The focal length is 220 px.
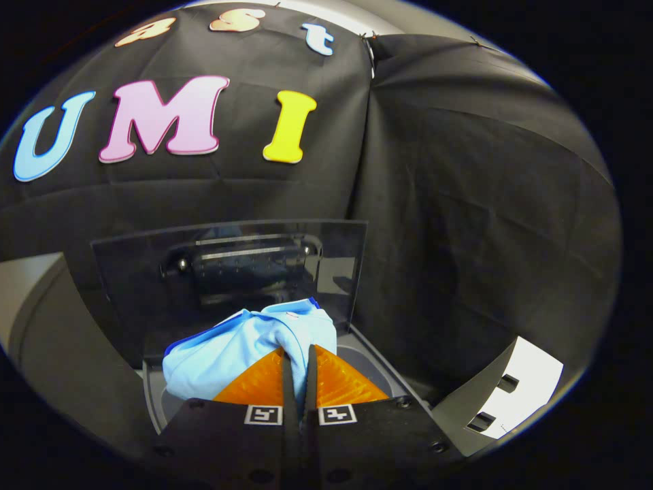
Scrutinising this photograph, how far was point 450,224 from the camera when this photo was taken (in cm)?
67.8

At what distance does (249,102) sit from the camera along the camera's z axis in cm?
52.1

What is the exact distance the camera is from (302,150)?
0.705 m

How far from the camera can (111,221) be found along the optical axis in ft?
1.300

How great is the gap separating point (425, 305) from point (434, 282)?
4.59 inches

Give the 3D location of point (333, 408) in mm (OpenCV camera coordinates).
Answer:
(5, 67, 59)

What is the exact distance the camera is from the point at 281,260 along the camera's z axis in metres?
0.273

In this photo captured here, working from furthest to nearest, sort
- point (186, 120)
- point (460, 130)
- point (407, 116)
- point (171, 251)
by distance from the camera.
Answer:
point (407, 116) → point (460, 130) → point (186, 120) → point (171, 251)

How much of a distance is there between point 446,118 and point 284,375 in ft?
2.977

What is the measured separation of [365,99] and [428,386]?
150.8cm

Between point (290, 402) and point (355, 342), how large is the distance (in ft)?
1.086

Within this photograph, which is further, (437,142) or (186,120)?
(437,142)

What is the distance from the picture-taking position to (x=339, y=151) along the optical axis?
799 mm

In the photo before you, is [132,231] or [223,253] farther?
[132,231]

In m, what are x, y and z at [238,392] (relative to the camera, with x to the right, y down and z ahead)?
(-0.036, 0.073, 0.070)

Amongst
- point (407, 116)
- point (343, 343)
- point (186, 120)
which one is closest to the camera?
point (343, 343)

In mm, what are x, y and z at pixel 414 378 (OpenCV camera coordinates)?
(438, 703, 806)

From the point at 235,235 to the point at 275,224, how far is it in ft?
0.160

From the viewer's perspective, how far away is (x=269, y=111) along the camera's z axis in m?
0.572

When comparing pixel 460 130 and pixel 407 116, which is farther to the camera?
pixel 407 116

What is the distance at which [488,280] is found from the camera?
0.603 m

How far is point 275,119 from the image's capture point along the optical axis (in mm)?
598

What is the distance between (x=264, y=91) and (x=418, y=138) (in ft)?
1.838
